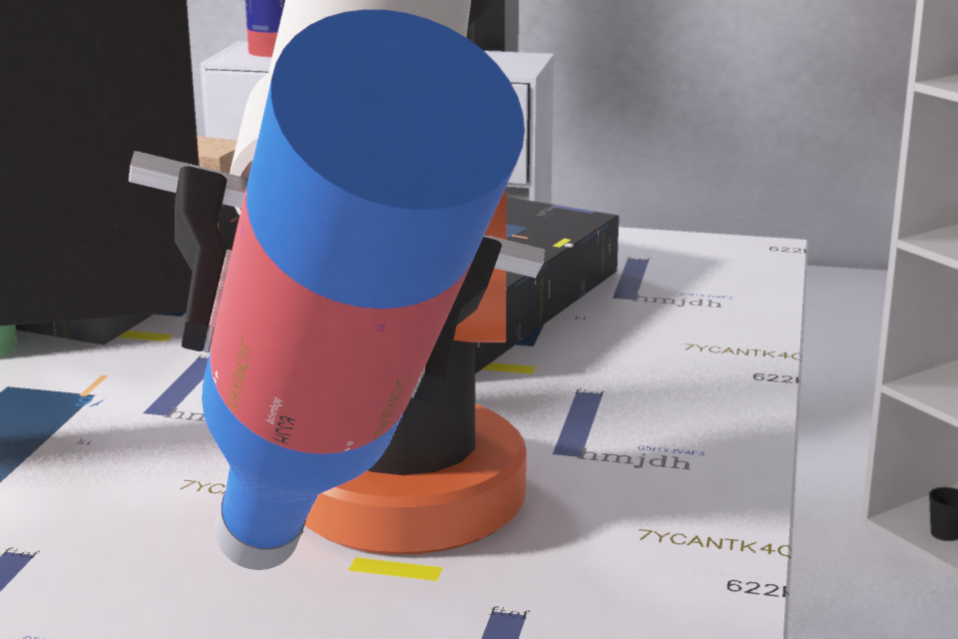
**The bottle @ (347,258) and point (921,457): distance in m? A rough figure will do.**
It's about 2.5 meters.

**What is the distance between the camera and the bottle @ (347,258) in m? A rough figure will do.**
Maybe 0.3 meters.

**Please tell me whether point (259,86) or point (433,468) is farther from the camera.**
Point (433,468) is further away.

**Of point (747,0) and point (921,457), which one is farther from the camera?**
Point (747,0) sits farther back.

**How far does point (587,107) lie from the point of view of this shot in m? A rough figure will do.**
Somewhere near 3.9 meters.

**Depth estimate for point (728,87), please. Report lengths in m. A rough figure will do.**
Estimated at 3.8 meters.

